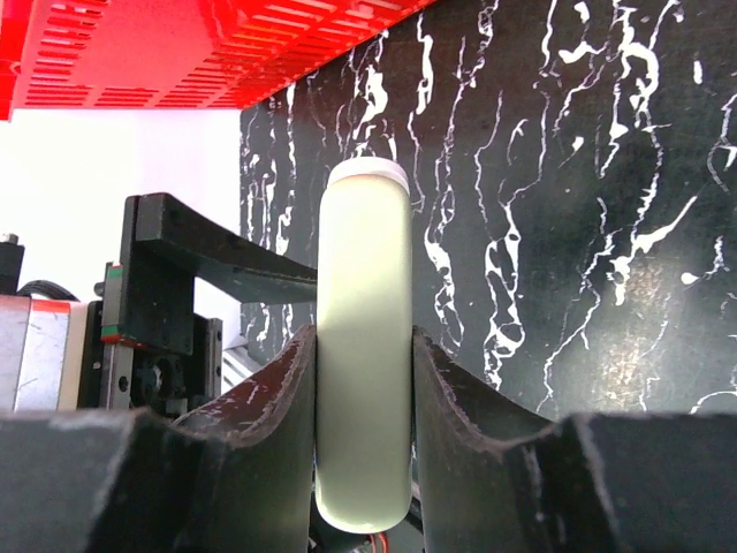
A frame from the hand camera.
Question: How far is point (632, 514) from me, looking through this camera?
Answer: The depth is 0.032 m.

Question: Which of the two, point (52, 241) or point (635, 248), is further from the camera?
Answer: Point (52, 241), it's more distant.

Question: Compared to point (706, 156), how much farther from the lens is point (472, 48)?
Answer: I'd say 0.084 m.

Question: Say how far point (706, 156) is from point (380, 410).
Answer: Just about 0.195 m.

Question: Estimate how far from the lens point (333, 505) is.
Answer: Roughly 0.133 m from the viewpoint.

Question: camera to point (380, 410) distance pls
Answer: Close to 0.132 m.

